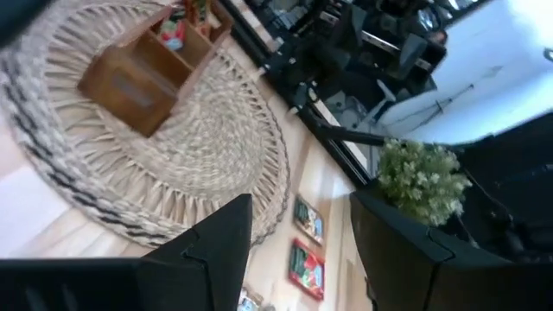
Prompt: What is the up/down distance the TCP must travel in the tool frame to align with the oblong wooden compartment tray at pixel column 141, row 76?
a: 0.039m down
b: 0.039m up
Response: b

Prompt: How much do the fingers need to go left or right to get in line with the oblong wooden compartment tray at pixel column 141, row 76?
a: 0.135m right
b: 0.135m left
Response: b

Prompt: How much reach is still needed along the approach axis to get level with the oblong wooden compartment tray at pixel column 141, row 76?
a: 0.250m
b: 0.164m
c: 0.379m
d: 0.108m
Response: b

